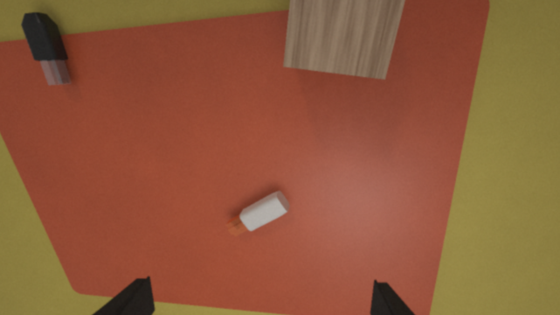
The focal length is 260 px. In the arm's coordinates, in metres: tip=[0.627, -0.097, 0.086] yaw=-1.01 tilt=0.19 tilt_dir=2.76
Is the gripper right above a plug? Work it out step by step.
Plug: pixel (259, 213)
Going straight down, the gripper lands at: (290, 201)
Offset right in the picture ≈ -0.020 m
Offset up in the picture ≈ -0.005 m
Picture right, in the arm's axes = (cos(yaw), sin(yaw)) = (cos(-1.01), sin(-1.01)) = (0.532, -0.847)
Picture up, in the arm's axes = (-sin(yaw), cos(yaw)) = (0.847, 0.532)
Move = offset right × picture right + offset up × picture up = -0.020 × (0.532, -0.847) + (-0.005) × (0.847, 0.532) = (-0.015, 0.014) m
Goal = tip + move = (0.627, -0.097) + (-0.015, 0.014) = (0.612, -0.083) m
Length of the move = √((-0.015)² + 0.014²) = 0.021 m
Lined up (within 0.02 m)? 0.021 ≥ 0.02, so no
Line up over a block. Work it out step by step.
Block: pixel (346, 7)
Going straight down, the gripper lands at: (290, 201)
Offset right in the picture ≈ 0.026 m
Offset up in the picture ≈ 0.110 m
Picture right, in the arm's axes = (cos(yaw), sin(yaw)) = (cos(-1.01), sin(-1.01)) = (0.532, -0.847)
Picture up, in the arm's axes = (-sin(yaw), cos(yaw)) = (0.847, 0.532)
Move = offset right × picture right + offset up × picture up = 0.026 × (0.532, -0.847) + 0.110 × (0.847, 0.532) = (0.107, 0.036) m
Goal = tip + move = (0.627, -0.097) + (0.107, 0.036) = (0.734, -0.061) m
Length of the move = √(0.107² + 0.036²) = 0.113 m
Lined up already (within 0.02 m)? 0.113 ≥ 0.02, so no
